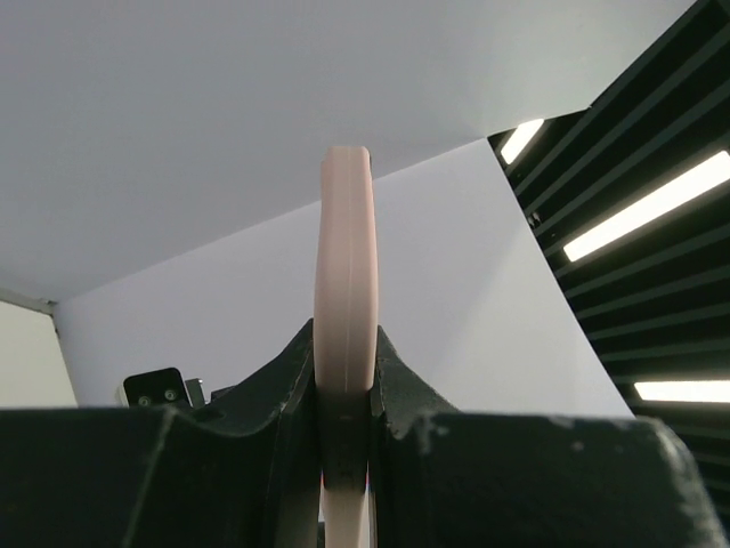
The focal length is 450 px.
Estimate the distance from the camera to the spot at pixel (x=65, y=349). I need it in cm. 81
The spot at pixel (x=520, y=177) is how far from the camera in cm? 305
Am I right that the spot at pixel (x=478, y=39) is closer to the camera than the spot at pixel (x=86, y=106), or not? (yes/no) no
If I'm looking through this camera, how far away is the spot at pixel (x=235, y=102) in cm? 53
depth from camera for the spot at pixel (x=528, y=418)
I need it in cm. 3
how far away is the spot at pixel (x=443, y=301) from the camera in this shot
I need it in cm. 91
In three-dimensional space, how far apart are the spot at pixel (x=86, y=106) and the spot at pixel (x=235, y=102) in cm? 16
